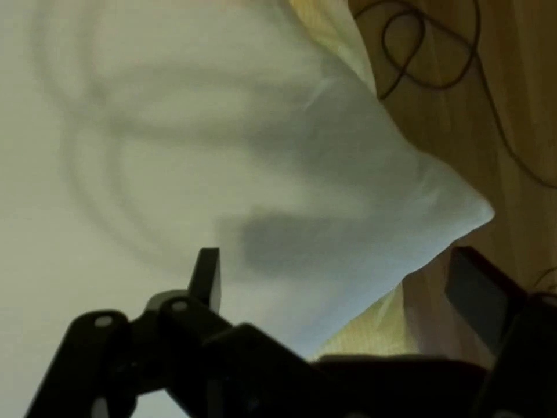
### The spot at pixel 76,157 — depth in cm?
29.4 cm

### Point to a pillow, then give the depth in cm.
115,191, 30.5 cm

